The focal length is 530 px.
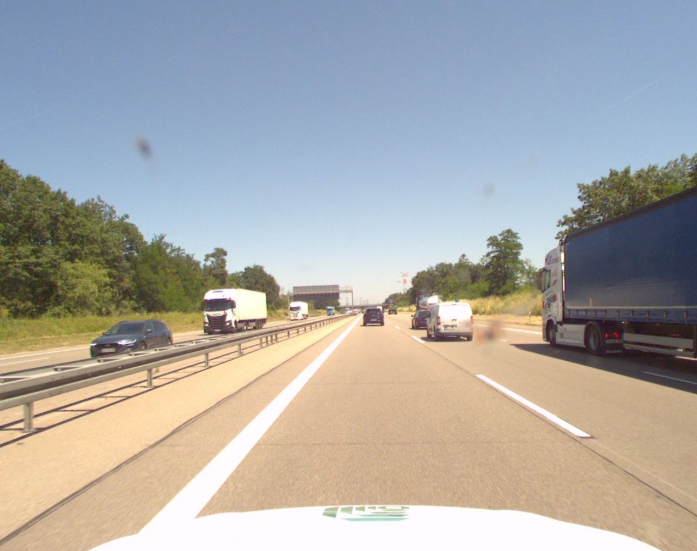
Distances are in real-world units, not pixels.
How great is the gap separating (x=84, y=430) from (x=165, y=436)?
4.04 feet

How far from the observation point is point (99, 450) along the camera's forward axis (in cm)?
594

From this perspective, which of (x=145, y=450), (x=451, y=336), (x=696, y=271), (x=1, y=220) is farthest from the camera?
(x=1, y=220)

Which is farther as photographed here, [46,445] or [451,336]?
[451,336]

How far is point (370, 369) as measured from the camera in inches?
530

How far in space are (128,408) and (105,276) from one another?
65.7 metres

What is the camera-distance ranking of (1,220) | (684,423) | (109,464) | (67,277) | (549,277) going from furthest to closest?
(67,277), (1,220), (549,277), (684,423), (109,464)

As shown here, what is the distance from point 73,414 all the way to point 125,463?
3475 mm

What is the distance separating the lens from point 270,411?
799 cm

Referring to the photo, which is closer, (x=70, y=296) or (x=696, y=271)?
(x=696, y=271)

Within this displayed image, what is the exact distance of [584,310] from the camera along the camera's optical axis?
665 inches

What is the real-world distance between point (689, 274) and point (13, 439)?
12.6 metres

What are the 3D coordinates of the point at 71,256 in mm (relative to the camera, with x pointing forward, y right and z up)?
(68072, -34790, 2229)

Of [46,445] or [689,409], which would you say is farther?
[689,409]

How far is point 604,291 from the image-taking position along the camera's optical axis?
50.7ft

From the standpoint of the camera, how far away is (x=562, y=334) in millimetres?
18874

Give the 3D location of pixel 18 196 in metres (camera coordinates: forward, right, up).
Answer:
(58.92, -35.58, 8.32)

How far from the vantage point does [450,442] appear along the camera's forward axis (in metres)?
5.94

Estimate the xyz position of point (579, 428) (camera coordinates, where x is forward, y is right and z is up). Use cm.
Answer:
(643, 285, -187)

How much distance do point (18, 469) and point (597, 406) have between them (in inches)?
296

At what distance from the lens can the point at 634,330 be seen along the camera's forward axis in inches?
575

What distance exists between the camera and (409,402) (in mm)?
8444

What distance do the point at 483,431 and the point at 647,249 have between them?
9.21 m
